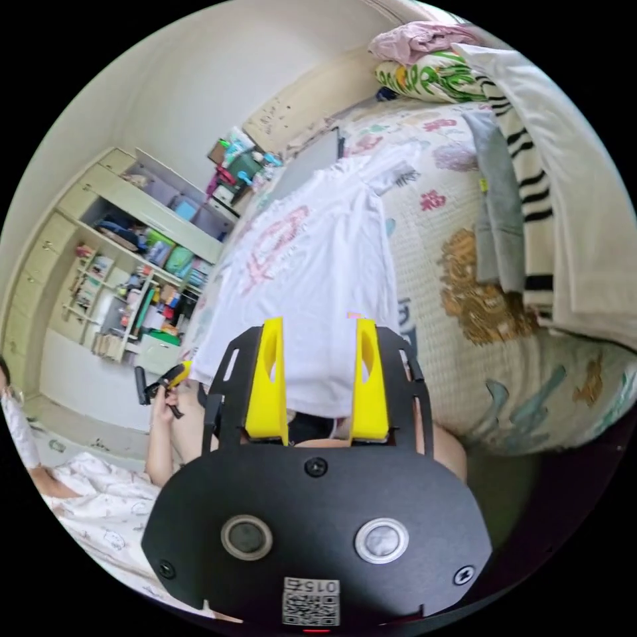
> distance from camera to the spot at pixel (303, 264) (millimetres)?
Roughly 508 millimetres.
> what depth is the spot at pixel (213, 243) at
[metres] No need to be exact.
Looks like 3.26 metres.
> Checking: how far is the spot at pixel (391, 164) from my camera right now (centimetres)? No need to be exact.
Depth: 47 centimetres.
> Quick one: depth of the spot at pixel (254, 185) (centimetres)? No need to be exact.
About 198 centimetres from the camera.
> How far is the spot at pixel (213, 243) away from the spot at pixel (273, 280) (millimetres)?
My estimate is 3646 millimetres.
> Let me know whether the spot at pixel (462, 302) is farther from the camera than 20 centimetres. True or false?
True.
